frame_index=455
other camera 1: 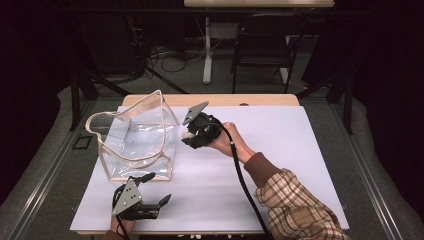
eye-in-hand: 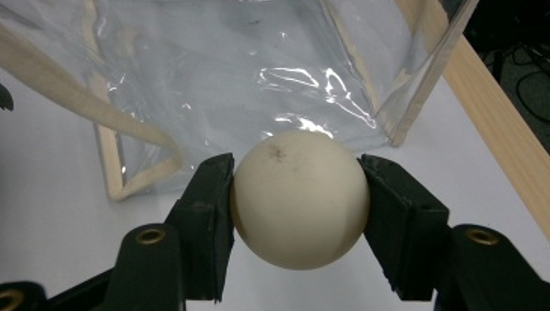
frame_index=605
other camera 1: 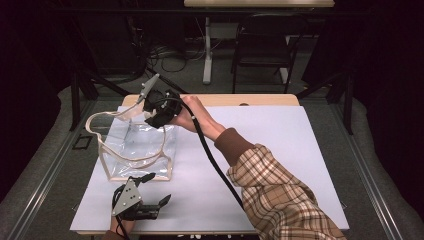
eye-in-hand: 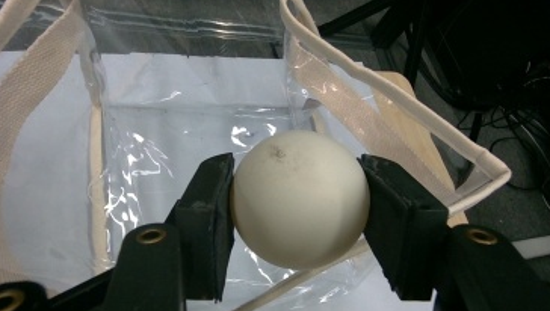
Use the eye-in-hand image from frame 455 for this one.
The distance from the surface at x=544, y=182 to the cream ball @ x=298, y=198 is 39 cm.
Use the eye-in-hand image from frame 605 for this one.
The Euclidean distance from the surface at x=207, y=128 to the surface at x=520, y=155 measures 160 cm.
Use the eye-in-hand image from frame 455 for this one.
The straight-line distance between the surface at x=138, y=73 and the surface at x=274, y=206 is 26 cm.
